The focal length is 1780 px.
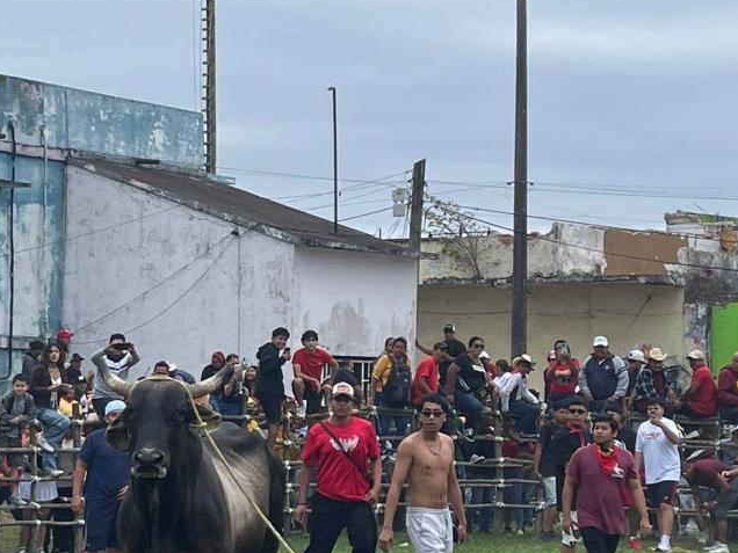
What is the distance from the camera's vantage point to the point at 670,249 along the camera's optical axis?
47299mm

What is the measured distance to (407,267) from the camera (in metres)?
33.3

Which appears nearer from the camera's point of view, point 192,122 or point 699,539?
point 699,539

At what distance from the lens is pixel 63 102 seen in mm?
31585

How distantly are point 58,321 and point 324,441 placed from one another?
1681 cm

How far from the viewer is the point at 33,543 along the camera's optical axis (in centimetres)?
2027

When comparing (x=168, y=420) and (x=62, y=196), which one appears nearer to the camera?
(x=168, y=420)

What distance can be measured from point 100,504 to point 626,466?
481 centimetres

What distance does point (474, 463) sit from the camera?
954 inches

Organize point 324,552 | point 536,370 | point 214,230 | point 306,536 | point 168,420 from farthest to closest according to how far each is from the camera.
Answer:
1. point 536,370
2. point 214,230
3. point 306,536
4. point 324,552
5. point 168,420

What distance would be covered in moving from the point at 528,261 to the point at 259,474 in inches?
1290

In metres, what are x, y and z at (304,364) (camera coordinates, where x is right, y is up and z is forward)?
(-0.84, -1.15, 23.18)

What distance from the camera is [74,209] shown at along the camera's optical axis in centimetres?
3142

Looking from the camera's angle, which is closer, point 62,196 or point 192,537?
point 192,537

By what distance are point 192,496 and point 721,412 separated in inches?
576

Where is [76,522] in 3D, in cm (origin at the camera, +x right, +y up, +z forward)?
(-336, -282, 2041)

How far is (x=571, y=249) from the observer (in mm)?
45553

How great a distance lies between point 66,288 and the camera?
103 feet

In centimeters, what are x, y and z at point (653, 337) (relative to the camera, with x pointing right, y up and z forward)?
(652, -141, 4072)

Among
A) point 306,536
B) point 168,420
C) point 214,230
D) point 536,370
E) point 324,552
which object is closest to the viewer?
point 168,420

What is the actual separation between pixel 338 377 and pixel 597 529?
5062mm

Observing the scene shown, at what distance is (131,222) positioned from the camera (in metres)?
31.1

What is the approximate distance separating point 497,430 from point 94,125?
11289mm
